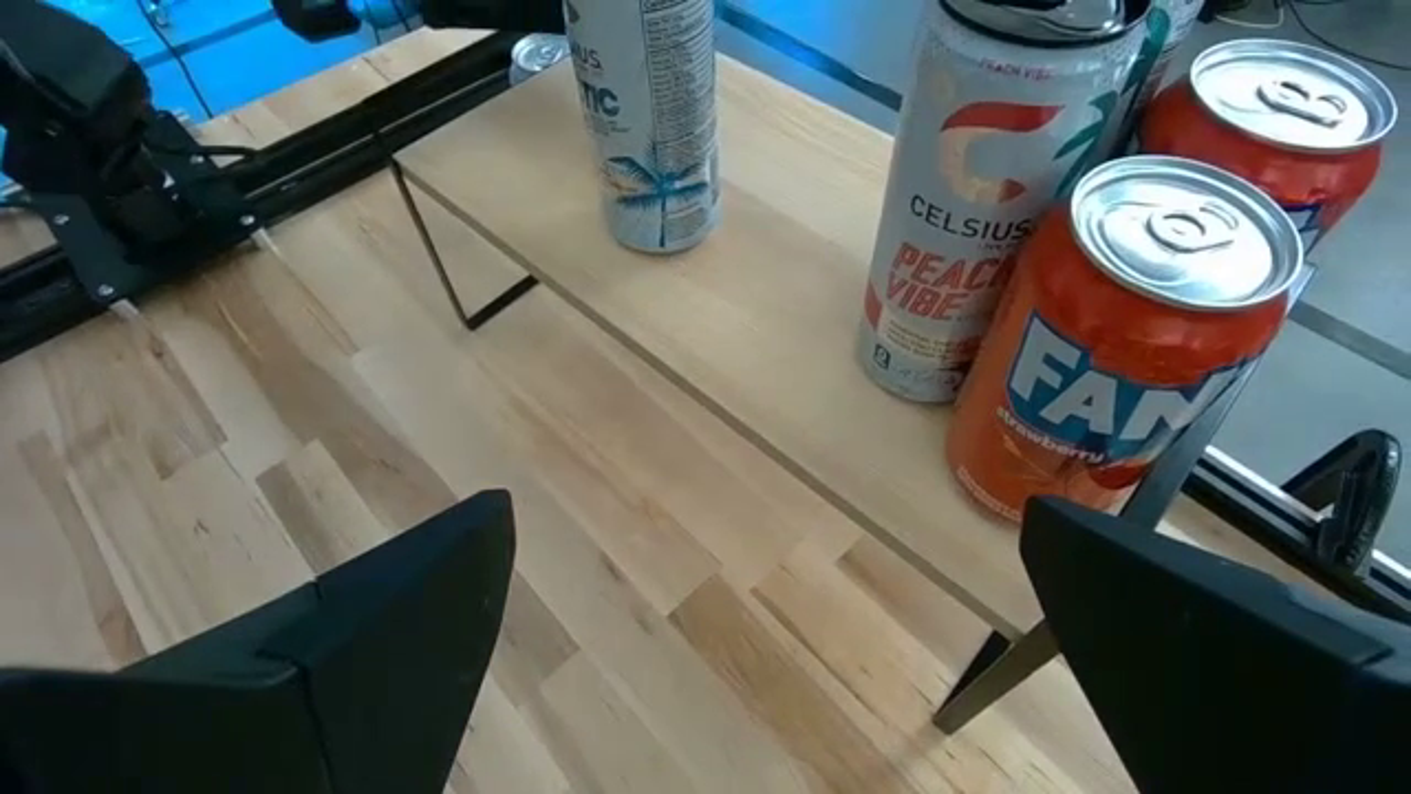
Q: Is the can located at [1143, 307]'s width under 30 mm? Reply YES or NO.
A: NO
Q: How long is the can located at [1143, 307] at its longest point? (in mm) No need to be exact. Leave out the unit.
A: 125
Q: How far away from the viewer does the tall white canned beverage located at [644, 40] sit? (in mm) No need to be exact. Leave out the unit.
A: 262
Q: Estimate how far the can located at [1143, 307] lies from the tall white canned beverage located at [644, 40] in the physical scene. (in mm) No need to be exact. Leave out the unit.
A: 192
